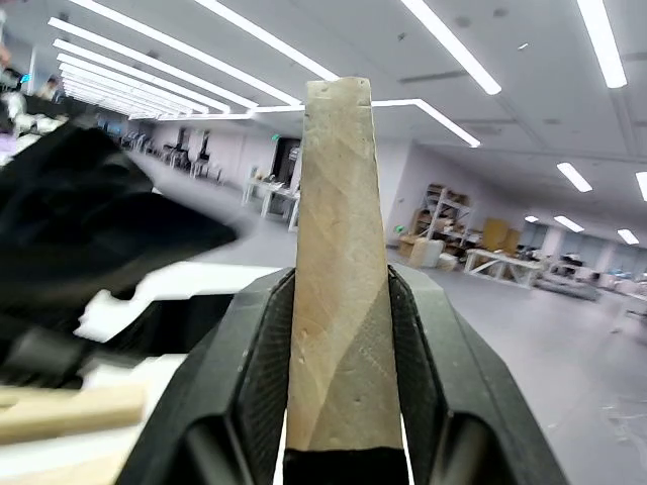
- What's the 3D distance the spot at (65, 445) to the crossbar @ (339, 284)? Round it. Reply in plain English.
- Somewhere around 12 in.
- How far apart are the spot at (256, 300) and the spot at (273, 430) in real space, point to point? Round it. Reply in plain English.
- That's roughly 1 in.
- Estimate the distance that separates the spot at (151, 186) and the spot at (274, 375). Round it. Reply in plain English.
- I'd say 5 in.
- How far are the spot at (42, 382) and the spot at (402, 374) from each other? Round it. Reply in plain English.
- Around 5 in, point to point.
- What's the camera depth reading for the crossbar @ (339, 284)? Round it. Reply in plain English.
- Looks like 3 in.
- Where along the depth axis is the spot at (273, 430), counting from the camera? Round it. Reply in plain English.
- I'd estimate 3 in.
